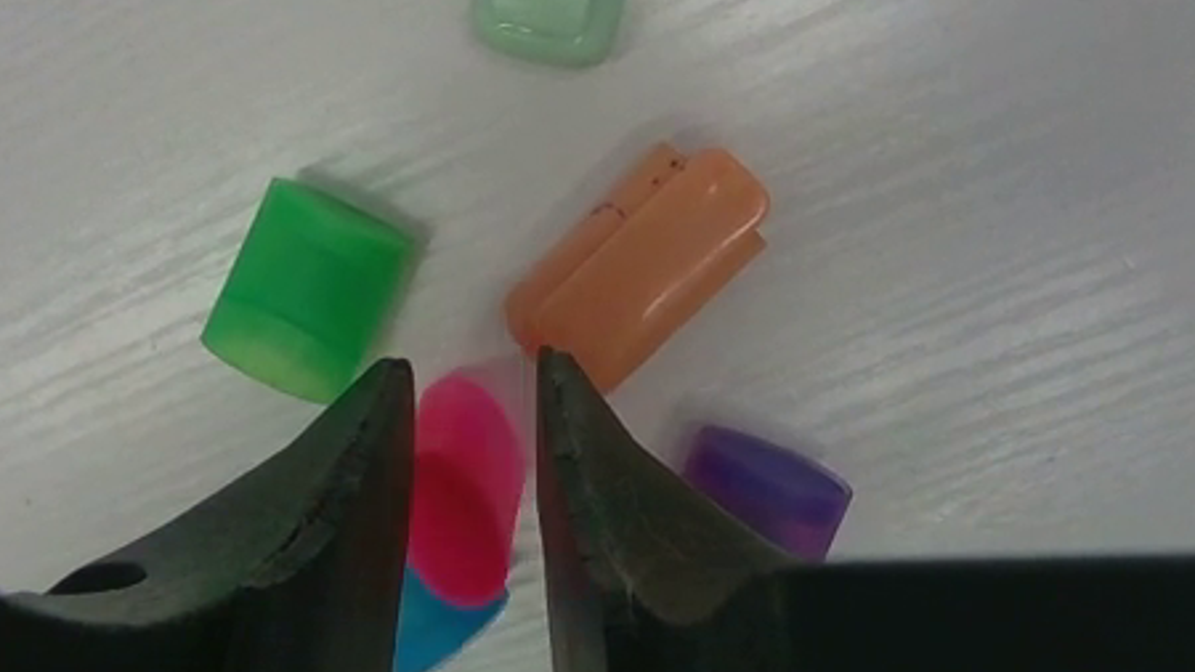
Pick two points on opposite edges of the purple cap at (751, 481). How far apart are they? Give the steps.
Physical span ≈ 2.6 cm
Edge pixels: (692, 452), (837, 525)
Span in pixels = √((837 - 692)² + (525 - 452)²) = 162 px
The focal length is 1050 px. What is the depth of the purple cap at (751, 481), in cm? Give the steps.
Distance = focal length × physical span / span in pixels = 1050 × 2.6 / 162 = 16.9 cm
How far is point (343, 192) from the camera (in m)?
0.180
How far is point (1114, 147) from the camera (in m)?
0.166
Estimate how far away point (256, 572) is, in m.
0.076
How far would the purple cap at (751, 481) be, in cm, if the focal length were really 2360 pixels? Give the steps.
Distance = focal length × physical span / span in pixels = 2360 × 2.6 / 162 = 37.9 cm
